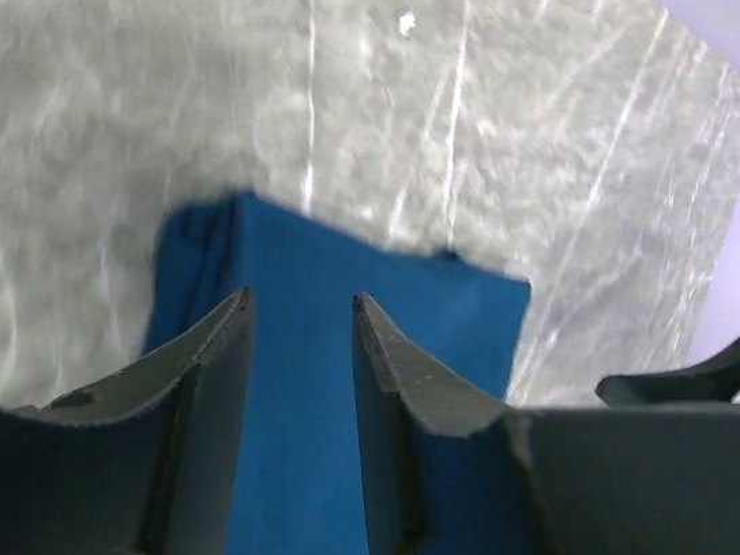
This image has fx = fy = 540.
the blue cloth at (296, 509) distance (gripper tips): 6.0 inches.
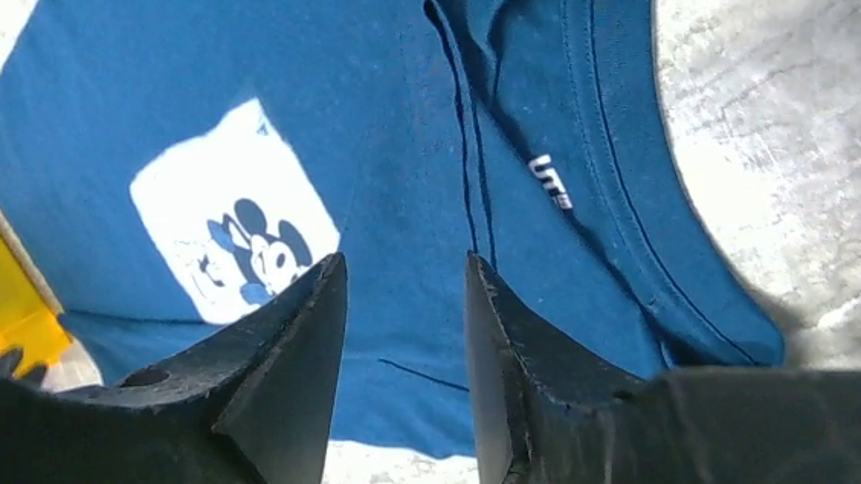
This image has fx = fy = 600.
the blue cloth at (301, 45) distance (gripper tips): 5.7 inches.
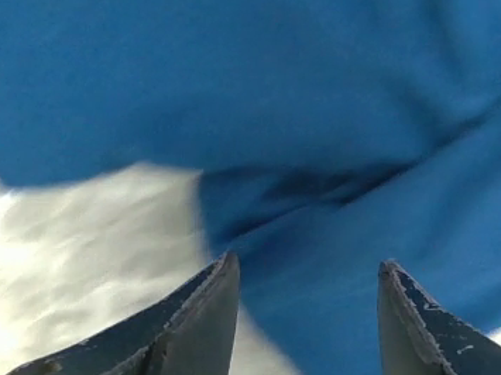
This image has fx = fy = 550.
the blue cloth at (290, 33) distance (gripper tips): 4.3 inches.
